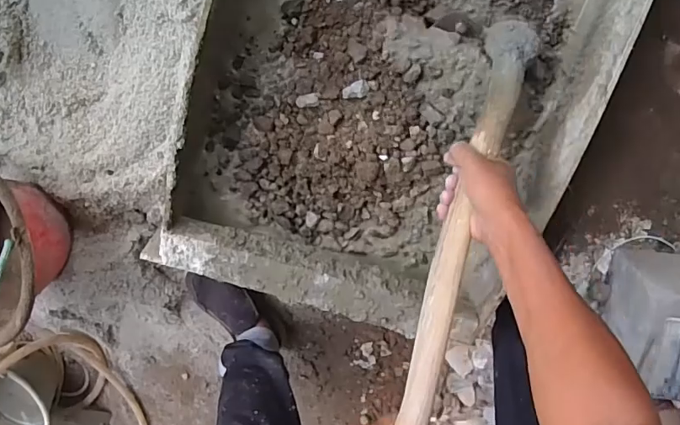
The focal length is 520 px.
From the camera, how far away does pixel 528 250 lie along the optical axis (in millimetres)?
462

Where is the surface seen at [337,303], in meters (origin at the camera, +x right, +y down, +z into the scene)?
(-0.003, 0.122, 0.690)

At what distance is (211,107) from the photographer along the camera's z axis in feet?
2.318

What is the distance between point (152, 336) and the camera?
1.064 metres

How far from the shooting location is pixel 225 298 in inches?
36.66

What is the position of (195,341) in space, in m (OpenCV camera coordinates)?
(-0.317, 0.271, 1.069)

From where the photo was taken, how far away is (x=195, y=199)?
74.9cm

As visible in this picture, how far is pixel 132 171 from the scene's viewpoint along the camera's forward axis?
748 millimetres

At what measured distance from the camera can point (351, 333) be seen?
41.58 inches

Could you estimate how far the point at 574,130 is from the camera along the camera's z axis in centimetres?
61.1

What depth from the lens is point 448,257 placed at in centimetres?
53.7

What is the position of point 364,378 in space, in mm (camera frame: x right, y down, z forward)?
(52, 364, 1099)
